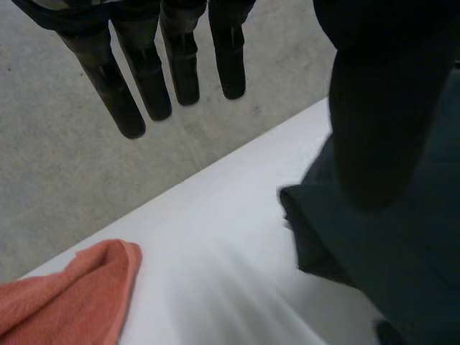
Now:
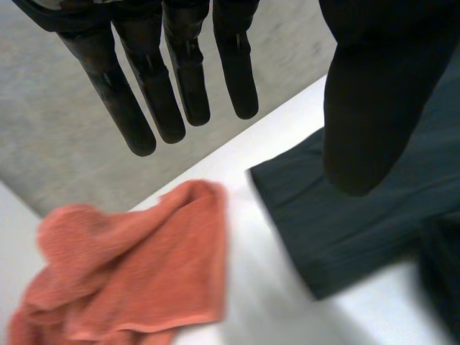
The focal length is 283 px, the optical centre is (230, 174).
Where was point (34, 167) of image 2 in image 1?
out of view
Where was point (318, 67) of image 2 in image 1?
[257, 127]
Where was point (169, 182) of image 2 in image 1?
[98, 231]
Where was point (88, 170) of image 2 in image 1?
[4, 216]
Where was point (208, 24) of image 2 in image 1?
hidden
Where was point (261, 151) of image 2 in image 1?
[189, 210]
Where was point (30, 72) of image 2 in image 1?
out of view
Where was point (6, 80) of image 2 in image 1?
out of view
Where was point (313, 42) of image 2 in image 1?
[253, 104]
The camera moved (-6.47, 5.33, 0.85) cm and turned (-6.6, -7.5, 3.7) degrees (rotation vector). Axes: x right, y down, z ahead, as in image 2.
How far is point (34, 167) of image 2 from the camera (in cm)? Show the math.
In image 1: out of view, so can't triangulate
Depth by eye: about 60.4 cm
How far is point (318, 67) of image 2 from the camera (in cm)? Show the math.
In image 1: (257, 127)
Lens distortion: small
Without the rotation = (257, 127) rotated by (6.6, 7.5, -3.7) degrees = (292, 88)
Shift in x = 292 - 318 = -26 px
Pixels from centre = 292 - 230 = 62 px
Depth = (focal length * move right - pixels from centre * move ahead) / shift = (283 * (-6.47) - 62 * 0.85) / (-26) = (-1831.01 - 52.7) / (-26) = -1883.71 / (-26) = 72.5 cm
